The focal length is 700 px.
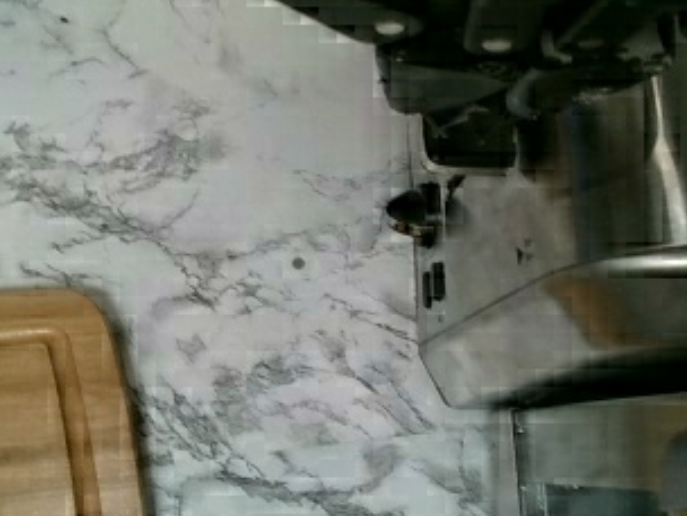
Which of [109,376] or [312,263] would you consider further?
[312,263]

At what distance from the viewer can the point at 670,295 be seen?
0.17 metres

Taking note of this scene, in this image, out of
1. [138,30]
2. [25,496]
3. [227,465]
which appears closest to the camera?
[25,496]

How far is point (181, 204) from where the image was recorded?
0.34 m

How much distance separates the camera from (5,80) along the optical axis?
347 millimetres

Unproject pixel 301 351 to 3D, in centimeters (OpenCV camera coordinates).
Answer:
(-2.0, 4.5, 33.1)

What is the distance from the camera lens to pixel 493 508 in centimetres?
32.2

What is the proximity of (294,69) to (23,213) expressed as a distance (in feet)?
0.51

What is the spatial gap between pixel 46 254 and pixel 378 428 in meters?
0.17

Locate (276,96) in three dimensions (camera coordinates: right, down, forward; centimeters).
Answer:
(-3.5, -8.5, 36.4)

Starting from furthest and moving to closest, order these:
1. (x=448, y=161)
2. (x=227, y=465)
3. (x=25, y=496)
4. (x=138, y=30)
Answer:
1. (x=138, y=30)
2. (x=227, y=465)
3. (x=25, y=496)
4. (x=448, y=161)

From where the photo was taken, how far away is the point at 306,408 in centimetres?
32.4

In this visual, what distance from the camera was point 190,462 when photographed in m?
0.31

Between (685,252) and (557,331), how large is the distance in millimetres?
42

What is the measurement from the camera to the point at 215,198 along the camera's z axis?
345mm

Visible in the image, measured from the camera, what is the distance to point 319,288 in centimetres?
34.0

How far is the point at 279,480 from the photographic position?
0.31 metres

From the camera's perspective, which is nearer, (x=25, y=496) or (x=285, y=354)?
(x=25, y=496)

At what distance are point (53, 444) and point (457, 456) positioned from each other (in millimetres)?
178

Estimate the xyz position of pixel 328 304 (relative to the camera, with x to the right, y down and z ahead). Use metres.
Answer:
(-0.007, 0.023, 0.339)

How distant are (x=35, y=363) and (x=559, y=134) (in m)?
0.23

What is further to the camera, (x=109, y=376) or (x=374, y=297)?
(x=374, y=297)

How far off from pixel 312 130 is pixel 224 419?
0.15 meters
